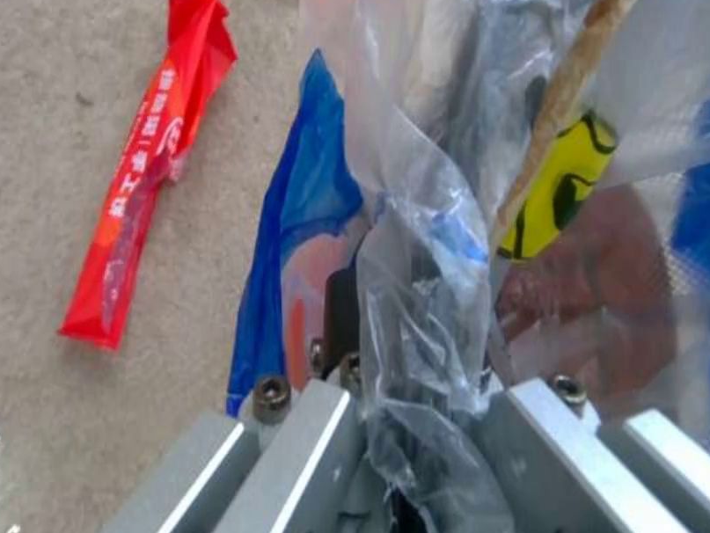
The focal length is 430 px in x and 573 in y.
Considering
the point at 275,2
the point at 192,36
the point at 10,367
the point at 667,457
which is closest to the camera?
the point at 667,457

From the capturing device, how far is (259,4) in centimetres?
40.9

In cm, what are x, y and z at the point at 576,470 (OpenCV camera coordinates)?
(3.6, 2.5, 7.0)

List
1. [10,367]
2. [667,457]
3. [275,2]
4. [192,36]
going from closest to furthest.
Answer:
[667,457]
[10,367]
[192,36]
[275,2]

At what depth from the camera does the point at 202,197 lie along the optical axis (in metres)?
0.365

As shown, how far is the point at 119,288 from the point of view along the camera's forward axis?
0.315m

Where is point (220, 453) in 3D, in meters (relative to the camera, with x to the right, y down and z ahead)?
(-0.024, 0.025, 0.076)

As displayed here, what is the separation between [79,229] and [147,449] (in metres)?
0.133

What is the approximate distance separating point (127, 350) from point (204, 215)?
0.333ft

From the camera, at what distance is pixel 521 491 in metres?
0.084

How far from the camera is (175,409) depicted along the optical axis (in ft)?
1.098

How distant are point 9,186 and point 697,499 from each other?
1.262 ft

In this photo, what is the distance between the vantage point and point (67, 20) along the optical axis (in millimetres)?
329

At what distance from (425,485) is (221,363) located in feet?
0.967

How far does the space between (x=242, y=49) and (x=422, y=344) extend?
0.369 m

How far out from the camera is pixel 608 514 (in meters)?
0.063

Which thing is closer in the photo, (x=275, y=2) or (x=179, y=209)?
(x=179, y=209)

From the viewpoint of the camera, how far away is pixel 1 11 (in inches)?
12.20

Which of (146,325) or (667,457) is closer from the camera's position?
(667,457)

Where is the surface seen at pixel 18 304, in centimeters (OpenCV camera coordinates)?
(-23.5, 2.0, 29.3)

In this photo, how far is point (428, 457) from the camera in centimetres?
9.1

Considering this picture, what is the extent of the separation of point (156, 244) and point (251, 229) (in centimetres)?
8.0

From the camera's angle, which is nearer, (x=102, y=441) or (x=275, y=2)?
(x=102, y=441)
